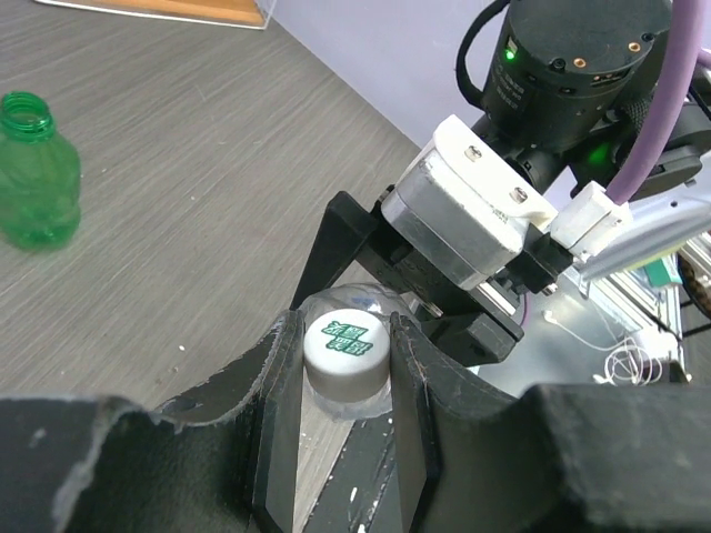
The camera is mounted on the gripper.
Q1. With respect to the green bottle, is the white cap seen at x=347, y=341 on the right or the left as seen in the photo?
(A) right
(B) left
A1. A

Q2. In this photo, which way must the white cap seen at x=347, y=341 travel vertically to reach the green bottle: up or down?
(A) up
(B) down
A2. A

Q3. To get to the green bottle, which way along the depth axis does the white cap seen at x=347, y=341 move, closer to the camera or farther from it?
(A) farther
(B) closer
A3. A

